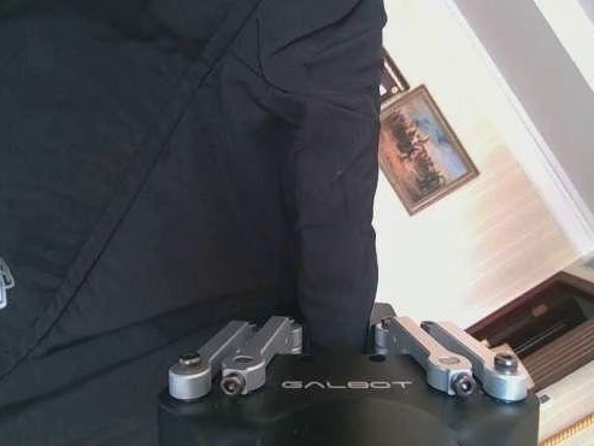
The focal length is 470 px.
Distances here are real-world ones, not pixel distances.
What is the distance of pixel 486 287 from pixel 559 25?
1953 millimetres

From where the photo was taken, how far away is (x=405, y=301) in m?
3.694

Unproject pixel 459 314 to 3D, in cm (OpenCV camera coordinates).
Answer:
(125.5, 70.1, 363.2)

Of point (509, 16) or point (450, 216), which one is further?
point (450, 216)

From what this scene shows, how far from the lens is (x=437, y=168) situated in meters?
3.584

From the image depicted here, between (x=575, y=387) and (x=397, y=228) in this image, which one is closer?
(x=575, y=387)

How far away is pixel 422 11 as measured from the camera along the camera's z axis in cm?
351.5

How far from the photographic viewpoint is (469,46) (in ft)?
11.493

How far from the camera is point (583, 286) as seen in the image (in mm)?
3143

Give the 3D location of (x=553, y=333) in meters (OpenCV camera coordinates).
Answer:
(1.886, 0.812, 3.435)

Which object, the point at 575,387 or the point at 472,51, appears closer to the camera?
the point at 575,387

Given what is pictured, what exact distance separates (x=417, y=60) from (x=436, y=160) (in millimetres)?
783

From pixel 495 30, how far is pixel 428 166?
1.056 metres

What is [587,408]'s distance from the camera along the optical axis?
2.143 metres

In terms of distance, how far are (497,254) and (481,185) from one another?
0.554 metres

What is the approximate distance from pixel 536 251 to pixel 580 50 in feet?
5.335

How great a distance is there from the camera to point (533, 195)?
354.9 cm

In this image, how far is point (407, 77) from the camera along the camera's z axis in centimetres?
356.4

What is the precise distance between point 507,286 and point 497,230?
1.441 ft

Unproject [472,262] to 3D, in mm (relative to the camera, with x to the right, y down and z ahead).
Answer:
(1362, 303, 3629)

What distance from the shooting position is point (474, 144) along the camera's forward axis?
140.06 inches
